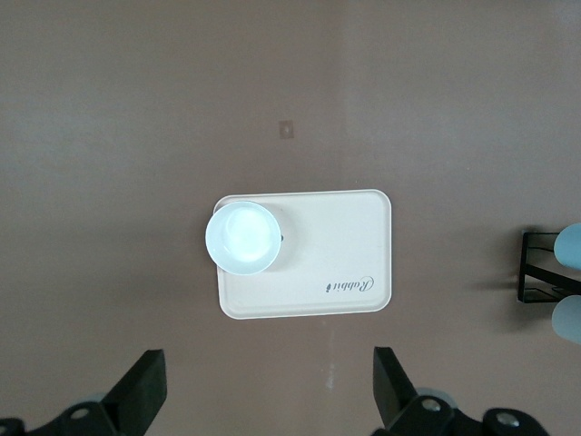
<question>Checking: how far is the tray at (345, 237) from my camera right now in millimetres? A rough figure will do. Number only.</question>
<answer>620</answer>
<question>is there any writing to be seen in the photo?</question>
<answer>yes, there's some dark lettering near one corner of a flat white item.</answer>
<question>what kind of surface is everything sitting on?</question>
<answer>it's a plain, smooth greyish-brown surface.</answer>
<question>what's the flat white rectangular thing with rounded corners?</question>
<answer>it looks like a white tray.</answer>
